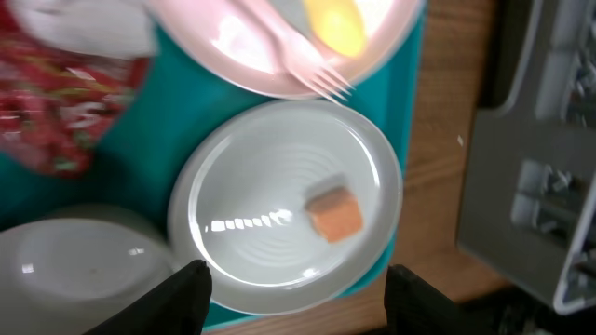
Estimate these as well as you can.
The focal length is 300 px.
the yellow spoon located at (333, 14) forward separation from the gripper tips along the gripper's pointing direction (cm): 15.4
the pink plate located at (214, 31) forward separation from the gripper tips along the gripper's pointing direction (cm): 12.7
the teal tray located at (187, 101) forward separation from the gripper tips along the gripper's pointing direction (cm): 12.6
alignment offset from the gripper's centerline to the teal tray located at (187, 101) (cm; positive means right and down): [-7.3, -2.4]
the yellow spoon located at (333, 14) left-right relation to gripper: right
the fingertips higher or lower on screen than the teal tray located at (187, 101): lower
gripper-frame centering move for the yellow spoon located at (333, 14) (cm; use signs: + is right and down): [2.4, -7.6]
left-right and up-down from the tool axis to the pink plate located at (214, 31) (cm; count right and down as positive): [-5.0, -6.7]
